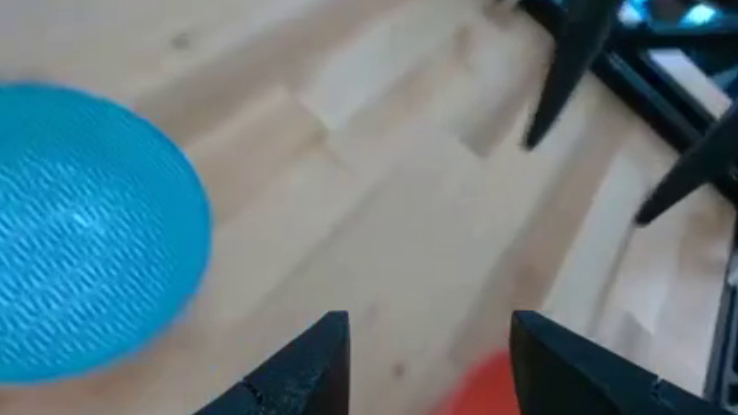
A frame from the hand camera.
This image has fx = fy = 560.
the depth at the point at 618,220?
Estimated at 45.7 centimetres.
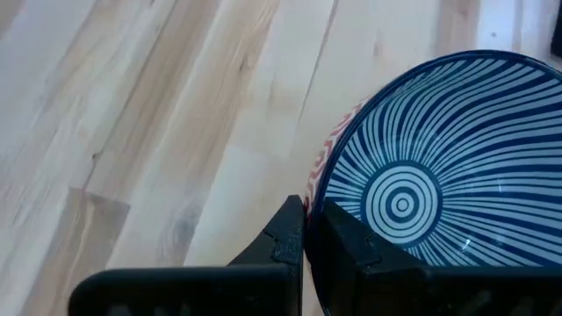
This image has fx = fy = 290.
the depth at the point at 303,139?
Estimated at 21.7 centimetres.
